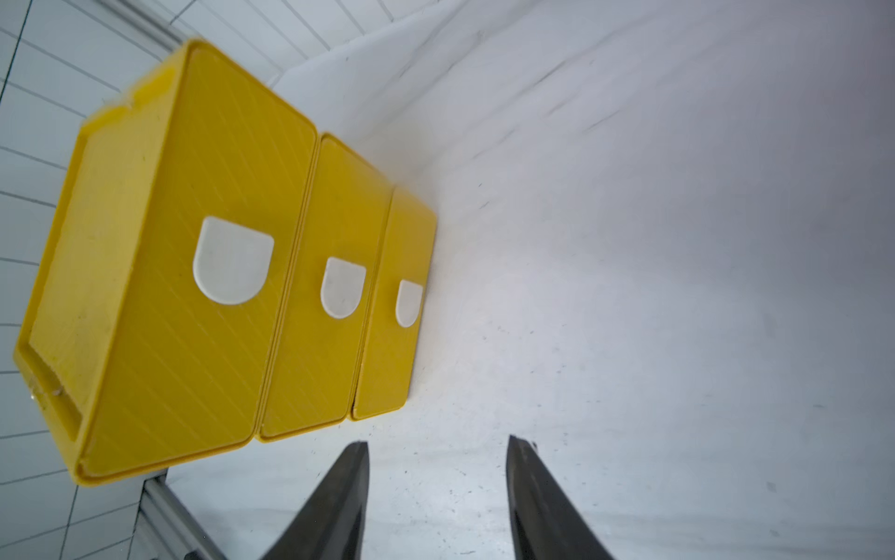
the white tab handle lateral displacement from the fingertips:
Left 10.7cm.
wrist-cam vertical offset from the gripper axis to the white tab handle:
Up 2.4cm.
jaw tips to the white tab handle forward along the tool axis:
8.7cm.
